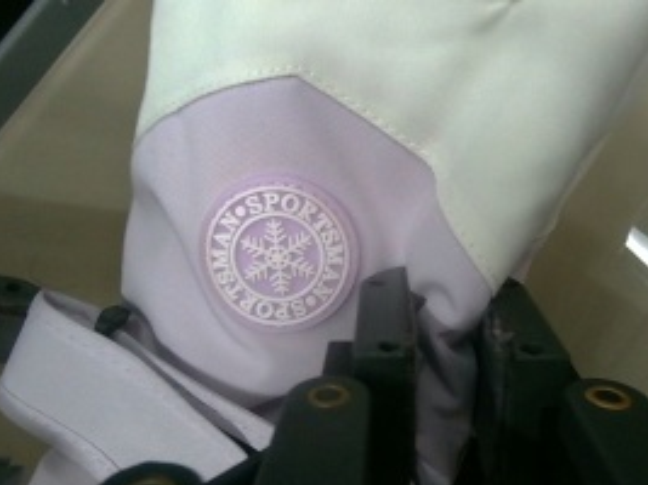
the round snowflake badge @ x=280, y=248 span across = 2.5 centimetres.
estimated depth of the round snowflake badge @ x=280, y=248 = 8.7 centimetres.
